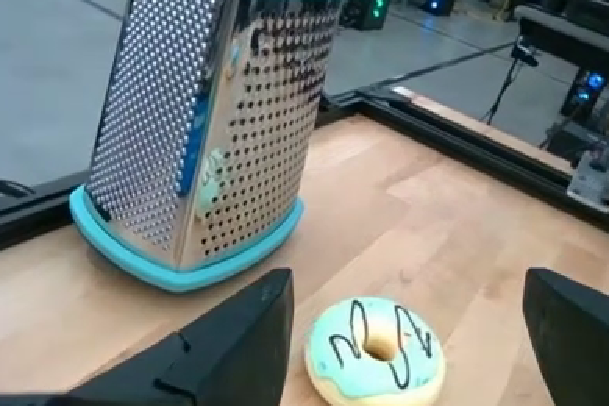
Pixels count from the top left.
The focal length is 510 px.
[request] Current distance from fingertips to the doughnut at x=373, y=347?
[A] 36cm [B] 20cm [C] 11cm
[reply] [B]
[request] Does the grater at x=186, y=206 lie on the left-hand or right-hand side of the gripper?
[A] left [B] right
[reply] [A]
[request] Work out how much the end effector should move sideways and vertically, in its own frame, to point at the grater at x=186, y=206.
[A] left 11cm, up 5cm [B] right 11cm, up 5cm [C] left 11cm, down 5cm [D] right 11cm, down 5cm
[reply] [C]
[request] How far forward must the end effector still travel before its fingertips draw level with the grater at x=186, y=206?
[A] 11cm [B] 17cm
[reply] [B]
